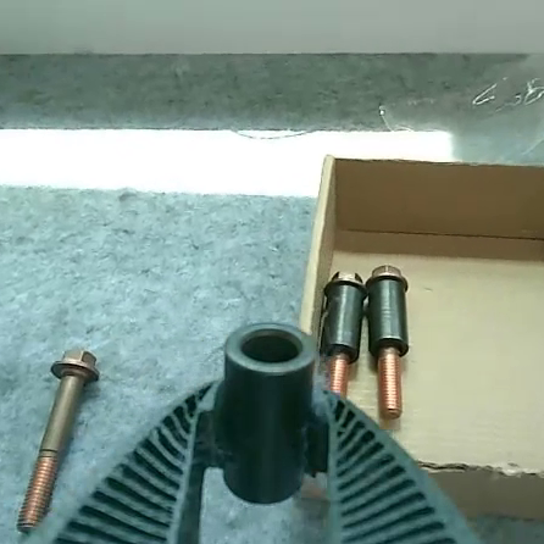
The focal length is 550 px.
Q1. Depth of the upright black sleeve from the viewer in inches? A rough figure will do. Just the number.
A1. 4

